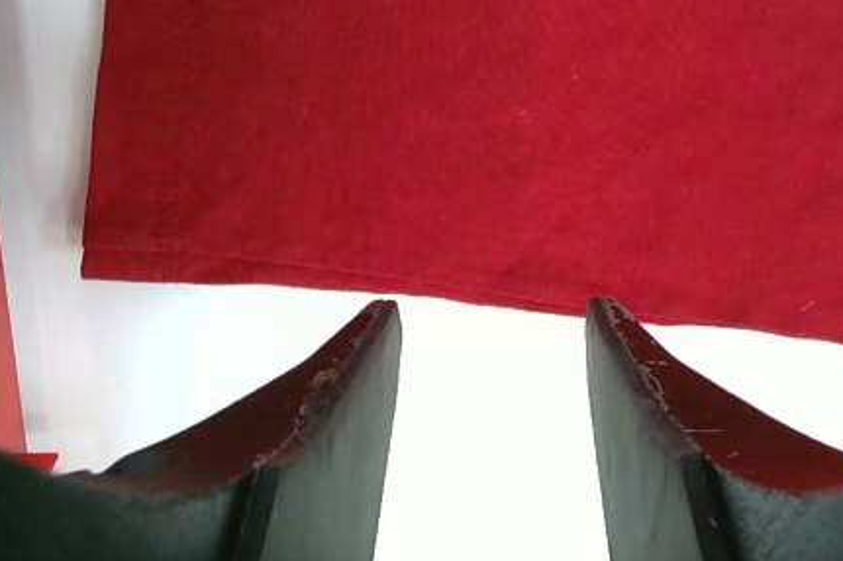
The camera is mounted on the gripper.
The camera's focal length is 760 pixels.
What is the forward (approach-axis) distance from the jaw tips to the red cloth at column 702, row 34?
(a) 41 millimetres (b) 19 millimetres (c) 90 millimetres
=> c
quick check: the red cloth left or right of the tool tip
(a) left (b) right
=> b
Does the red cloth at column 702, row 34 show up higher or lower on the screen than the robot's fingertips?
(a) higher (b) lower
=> a
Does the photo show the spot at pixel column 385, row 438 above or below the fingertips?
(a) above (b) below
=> b
